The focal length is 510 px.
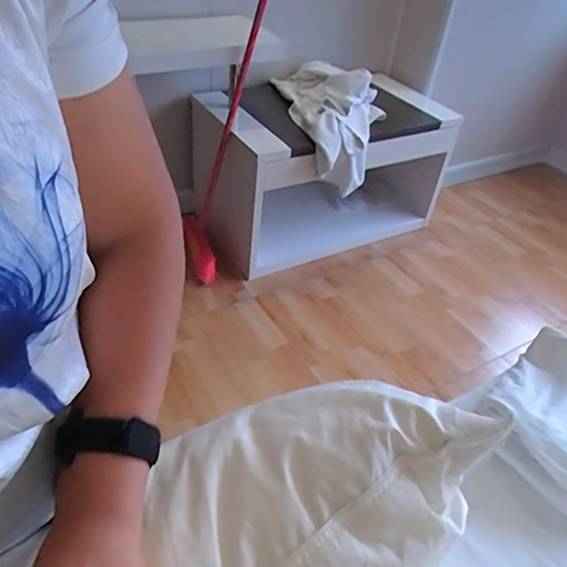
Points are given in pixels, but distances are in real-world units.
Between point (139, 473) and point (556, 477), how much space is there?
1.995 ft

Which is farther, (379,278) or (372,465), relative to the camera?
(379,278)

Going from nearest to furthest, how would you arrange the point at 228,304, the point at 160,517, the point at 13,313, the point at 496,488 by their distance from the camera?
the point at 13,313
the point at 160,517
the point at 496,488
the point at 228,304

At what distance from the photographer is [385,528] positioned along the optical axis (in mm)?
357

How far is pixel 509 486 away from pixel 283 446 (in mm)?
483

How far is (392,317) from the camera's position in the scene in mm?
1689

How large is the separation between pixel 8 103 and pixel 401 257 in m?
1.829

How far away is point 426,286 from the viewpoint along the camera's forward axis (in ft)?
5.999

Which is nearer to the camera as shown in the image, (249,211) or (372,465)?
(372,465)

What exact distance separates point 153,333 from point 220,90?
4.782 ft

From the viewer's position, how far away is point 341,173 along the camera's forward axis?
1.499 m

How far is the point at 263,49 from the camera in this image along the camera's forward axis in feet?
4.376

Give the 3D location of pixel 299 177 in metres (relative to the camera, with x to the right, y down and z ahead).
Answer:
(0.049, -0.324, 1.543)

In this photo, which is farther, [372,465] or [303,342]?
[303,342]

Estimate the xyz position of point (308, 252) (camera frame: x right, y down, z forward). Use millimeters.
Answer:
(95, -117, 1888)

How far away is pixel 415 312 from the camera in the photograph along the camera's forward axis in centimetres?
172.7

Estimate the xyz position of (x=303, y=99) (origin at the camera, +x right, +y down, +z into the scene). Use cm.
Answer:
(6.4, -58.9, 161.9)

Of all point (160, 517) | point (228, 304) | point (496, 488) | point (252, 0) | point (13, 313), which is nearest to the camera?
point (13, 313)

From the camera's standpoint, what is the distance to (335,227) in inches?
77.58

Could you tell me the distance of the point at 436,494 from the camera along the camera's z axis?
387mm

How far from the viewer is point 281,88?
1.698 meters

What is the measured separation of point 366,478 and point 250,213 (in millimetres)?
1255

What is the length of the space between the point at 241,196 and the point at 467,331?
2.836 ft
